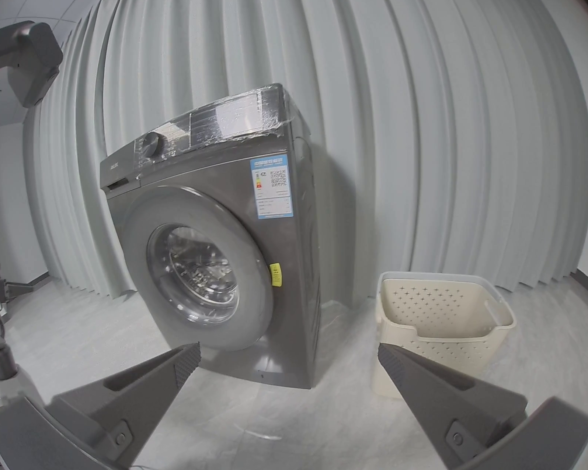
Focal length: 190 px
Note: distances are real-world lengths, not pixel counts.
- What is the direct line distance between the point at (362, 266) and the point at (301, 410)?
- ~64.9 centimetres.
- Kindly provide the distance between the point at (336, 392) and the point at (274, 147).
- ~73.6 centimetres.
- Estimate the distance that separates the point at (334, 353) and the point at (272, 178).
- ~70.9 centimetres.
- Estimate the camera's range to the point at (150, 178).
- ~37.3 centimetres.
